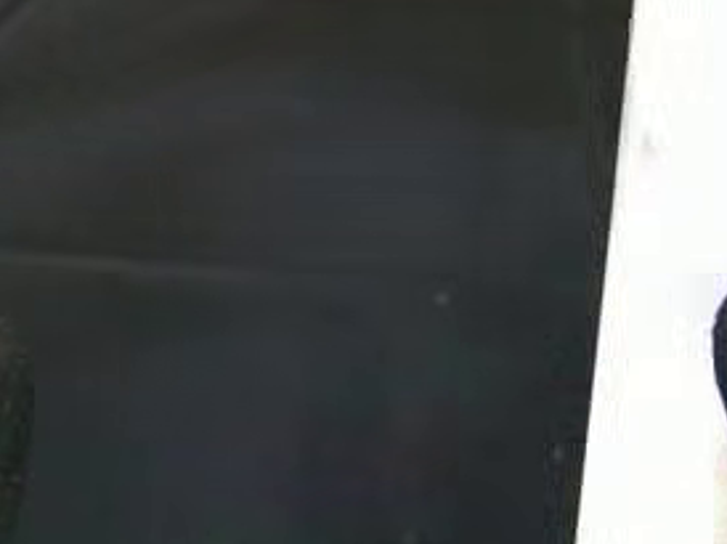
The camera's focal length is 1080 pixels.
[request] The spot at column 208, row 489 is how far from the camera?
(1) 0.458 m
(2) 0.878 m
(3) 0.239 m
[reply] (3)
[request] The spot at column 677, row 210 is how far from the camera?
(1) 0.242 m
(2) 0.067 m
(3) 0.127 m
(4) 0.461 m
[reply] (3)
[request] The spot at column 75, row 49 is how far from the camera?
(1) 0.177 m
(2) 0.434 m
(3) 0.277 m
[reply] (2)
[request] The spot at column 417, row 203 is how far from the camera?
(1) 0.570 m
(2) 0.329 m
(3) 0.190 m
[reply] (2)
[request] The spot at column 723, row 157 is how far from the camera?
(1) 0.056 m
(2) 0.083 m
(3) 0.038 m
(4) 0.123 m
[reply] (4)
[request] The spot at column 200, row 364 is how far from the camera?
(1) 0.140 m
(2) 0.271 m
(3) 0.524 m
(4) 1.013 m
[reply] (2)
